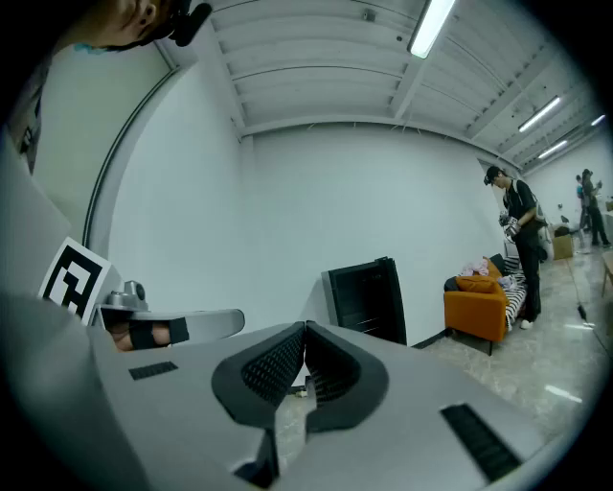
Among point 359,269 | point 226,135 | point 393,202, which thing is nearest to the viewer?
point 359,269

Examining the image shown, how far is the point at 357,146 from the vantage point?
1.421 metres

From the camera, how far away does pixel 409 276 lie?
119.2 cm

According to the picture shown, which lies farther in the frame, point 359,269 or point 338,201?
point 338,201

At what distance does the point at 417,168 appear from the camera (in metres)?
1.377

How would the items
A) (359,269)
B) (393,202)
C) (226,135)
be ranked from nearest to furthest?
(359,269) < (226,135) < (393,202)

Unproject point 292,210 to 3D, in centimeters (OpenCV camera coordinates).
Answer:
(-13.0, -34.0, 130.1)

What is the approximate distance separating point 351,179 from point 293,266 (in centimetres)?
102.3

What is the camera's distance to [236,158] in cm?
122.3

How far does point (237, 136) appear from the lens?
4.151ft

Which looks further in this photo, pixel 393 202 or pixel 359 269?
pixel 393 202

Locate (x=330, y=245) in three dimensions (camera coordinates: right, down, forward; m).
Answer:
(0.210, -0.022, 1.250)

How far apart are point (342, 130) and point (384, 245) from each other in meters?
1.453

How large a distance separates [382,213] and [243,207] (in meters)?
1.327

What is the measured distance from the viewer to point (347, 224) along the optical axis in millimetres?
1276

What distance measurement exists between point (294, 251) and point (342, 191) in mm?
739

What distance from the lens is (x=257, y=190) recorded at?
52.59 inches

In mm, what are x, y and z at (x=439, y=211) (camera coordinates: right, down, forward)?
(1511, -413, 1291)

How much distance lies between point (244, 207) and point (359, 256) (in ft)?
3.747

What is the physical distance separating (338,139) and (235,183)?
125.1cm

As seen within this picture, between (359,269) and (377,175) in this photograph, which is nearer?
(359,269)

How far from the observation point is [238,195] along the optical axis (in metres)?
1.212

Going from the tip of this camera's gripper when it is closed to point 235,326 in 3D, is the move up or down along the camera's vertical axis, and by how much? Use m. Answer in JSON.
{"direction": "down", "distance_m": 0.028}

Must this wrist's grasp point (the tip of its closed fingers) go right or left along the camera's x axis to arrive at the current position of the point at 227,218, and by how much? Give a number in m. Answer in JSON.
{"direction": "left", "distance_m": 0.560}

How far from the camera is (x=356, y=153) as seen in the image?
140.1 centimetres

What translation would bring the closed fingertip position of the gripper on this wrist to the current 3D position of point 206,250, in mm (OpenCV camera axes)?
(-519, -37, 565)

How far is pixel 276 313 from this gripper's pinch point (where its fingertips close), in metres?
1.198
